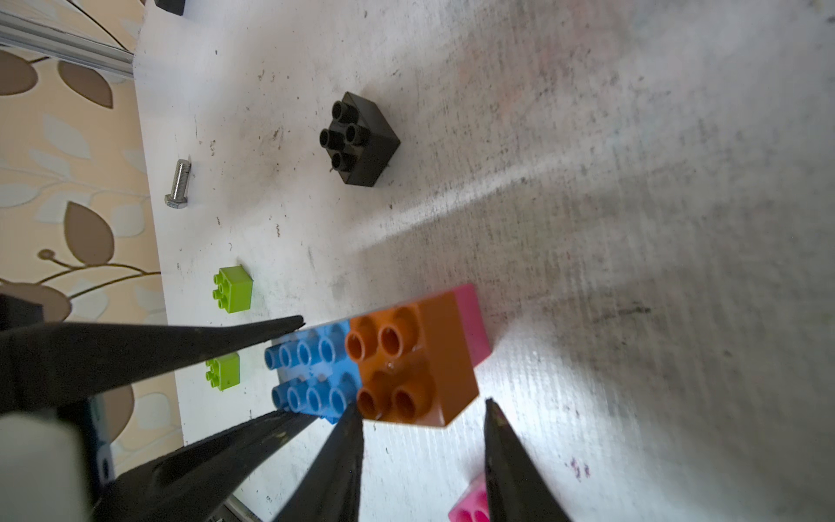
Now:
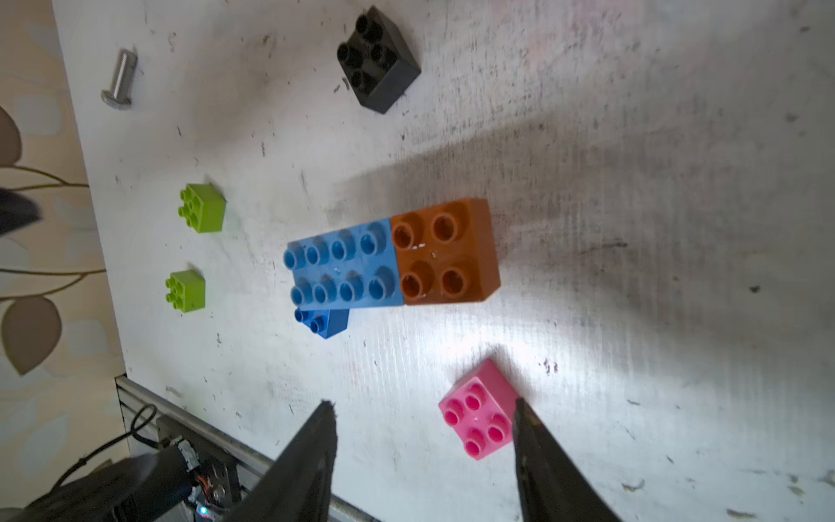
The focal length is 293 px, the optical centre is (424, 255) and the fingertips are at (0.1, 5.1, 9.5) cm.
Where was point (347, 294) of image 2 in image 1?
[314, 403]
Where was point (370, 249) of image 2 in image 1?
[329, 357]
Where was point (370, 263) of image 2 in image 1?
[334, 369]
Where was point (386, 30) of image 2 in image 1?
[360, 111]
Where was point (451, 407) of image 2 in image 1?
[461, 520]
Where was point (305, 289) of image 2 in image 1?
[282, 390]
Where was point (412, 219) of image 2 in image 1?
[366, 324]
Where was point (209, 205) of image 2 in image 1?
[237, 286]
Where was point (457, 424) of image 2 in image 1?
out of view
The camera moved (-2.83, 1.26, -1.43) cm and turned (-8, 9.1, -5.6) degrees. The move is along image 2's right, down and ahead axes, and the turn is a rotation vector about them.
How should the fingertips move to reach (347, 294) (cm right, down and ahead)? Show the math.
In image 1: (314, 403)
Lens distortion: small
Without the rotation = (314, 403) rotated by (8, -9.1, 5.6) degrees = (253, 350)
Disparity in x = 253 - 347 = -94 px
Pixels from centre = 253 - 424 = -171 px
Depth = (focal length * move right - pixels from centre * move ahead) / disparity = (293 * (-2.83) - (-171) * (-1.43)) / (-94) = (-829.19 - 244.53) / (-94) = -1073.72 / (-94) = 11.4 cm
Right of the camera = (x - centre x) * depth / focal length = (347 - 424) * 11.4 / 293 = -3.0 cm
Down from the camera = (y - centre y) * depth / focal length = (294 - 255) * 11.4 / 293 = 1.5 cm
From the fingertips = (right, down, depth) - fingertips = (-3.0, 1.5, 11.4) - (0.1, 5.1, 9.5) = (-3.1, -3.6, 1.9) cm
Between the fingers? no
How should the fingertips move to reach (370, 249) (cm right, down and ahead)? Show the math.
In image 1: (329, 357)
Lens distortion: small
Without the rotation = (329, 357) rotated by (8, -9.1, 5.6) degrees = (271, 306)
Disparity in x = 271 - 370 = -99 px
Pixels from centre = 271 - 424 = -153 px
Depth = (focal length * move right - pixels from centre * move ahead) / disparity = (293 * (-2.83) - (-153) * (-1.43)) / (-99) = (-829.19 - 218.79) / (-99) = -1047.98 / (-99) = 10.6 cm
Right of the camera = (x - centre x) * depth / focal length = (370 - 424) * 10.6 / 293 = -2.0 cm
Down from the camera = (y - centre y) * depth / focal length = (249 - 255) * 10.6 / 293 = -0.2 cm
From the fingertips = (right, down, depth) - fingertips = (-2.0, -0.2, 10.6) - (0.1, 5.1, 9.5) = (-2.1, -5.3, 1.1) cm
Between the fingers? no
